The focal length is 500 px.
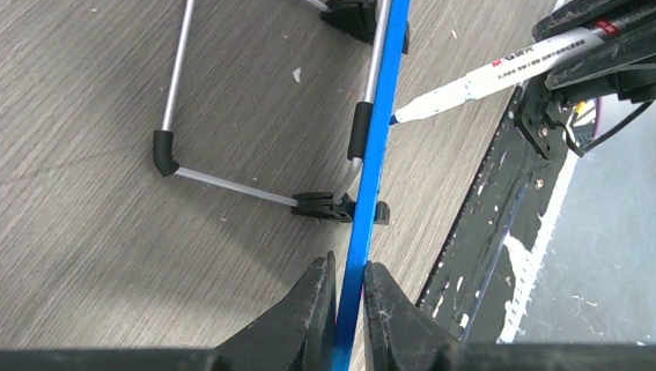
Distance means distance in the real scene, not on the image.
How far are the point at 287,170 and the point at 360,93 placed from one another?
93mm

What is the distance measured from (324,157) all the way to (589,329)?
408mm

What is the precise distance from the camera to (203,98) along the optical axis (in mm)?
318

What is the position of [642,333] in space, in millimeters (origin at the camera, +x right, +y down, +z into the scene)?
(426, 200, 641)

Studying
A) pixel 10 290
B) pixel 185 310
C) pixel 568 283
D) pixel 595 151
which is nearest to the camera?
pixel 10 290

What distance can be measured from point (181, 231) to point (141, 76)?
93 mm

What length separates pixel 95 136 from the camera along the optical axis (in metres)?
0.279

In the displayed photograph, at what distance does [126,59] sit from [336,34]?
0.157m

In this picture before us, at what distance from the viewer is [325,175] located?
36.6cm

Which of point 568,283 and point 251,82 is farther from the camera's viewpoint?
point 568,283

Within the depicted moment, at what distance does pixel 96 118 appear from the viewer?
281 mm

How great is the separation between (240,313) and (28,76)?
17.6 cm

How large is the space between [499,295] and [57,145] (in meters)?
0.384

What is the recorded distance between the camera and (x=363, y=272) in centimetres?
13.7

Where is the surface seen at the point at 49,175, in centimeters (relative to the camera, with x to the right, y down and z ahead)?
(-14.3, -0.5, 26.5)

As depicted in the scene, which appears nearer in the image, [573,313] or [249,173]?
[249,173]

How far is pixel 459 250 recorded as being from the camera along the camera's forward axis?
17.41 inches

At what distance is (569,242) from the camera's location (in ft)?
1.796

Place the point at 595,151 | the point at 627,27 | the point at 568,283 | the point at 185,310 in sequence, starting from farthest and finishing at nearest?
the point at 595,151
the point at 568,283
the point at 185,310
the point at 627,27

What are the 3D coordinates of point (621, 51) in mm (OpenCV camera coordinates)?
(94, -43, 156)

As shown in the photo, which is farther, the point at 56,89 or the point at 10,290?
the point at 56,89

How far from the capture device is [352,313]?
0.134 m

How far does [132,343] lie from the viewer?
279 mm
